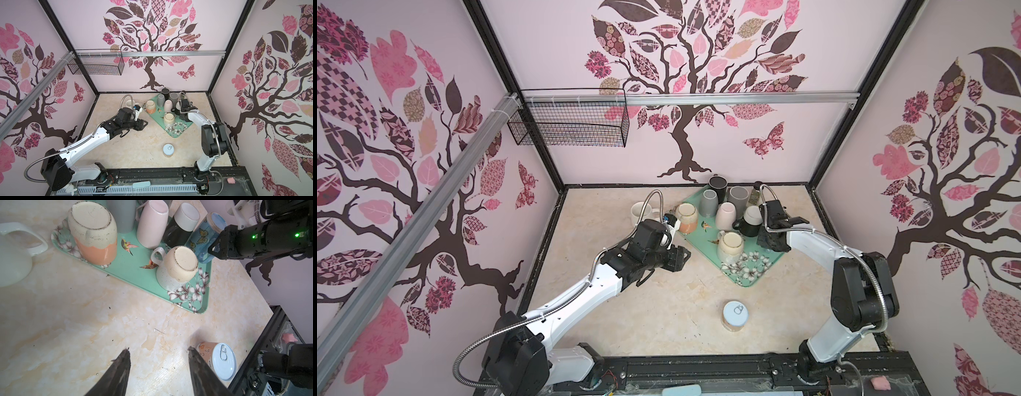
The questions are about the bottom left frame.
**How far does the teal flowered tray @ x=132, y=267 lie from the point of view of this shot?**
Close to 30.9 centimetres.

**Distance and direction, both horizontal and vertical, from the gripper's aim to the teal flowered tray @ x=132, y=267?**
Move 7.0 centimetres left and 0.9 centimetres up.

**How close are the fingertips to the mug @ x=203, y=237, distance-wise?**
My estimate: 35.7 centimetres.

